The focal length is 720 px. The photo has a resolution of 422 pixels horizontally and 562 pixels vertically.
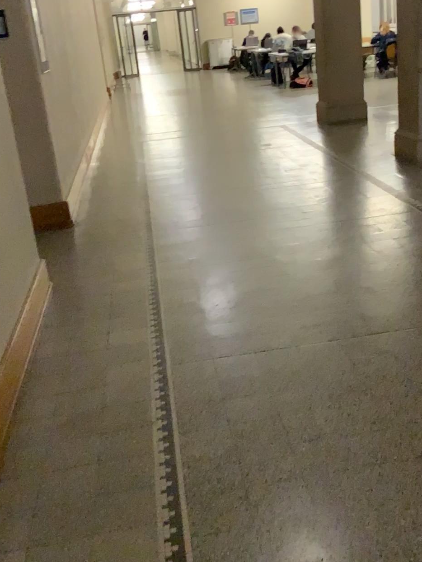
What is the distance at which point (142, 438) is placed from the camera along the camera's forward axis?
2805 millimetres

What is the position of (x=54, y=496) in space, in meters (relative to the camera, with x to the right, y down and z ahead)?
(-0.53, 0.73, 2.51)

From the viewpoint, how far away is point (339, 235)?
16.2ft

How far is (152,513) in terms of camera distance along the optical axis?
7.76 ft

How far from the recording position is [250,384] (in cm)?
309

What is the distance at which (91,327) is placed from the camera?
12.8ft

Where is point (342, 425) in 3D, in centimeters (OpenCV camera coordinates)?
(50, 55, 271)

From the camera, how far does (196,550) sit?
7.11ft

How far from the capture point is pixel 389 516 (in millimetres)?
2198

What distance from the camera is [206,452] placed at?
265 cm

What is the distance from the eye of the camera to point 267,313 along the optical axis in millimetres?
3799
